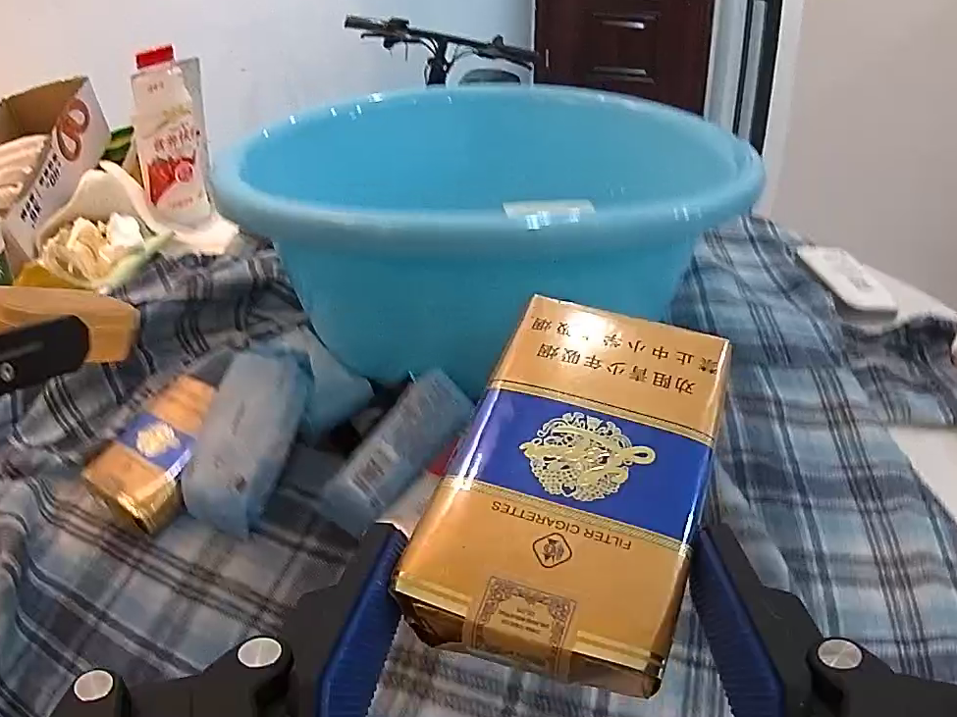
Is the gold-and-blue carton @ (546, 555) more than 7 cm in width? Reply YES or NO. NO
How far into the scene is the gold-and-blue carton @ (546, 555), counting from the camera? About 4.2 in from the camera.
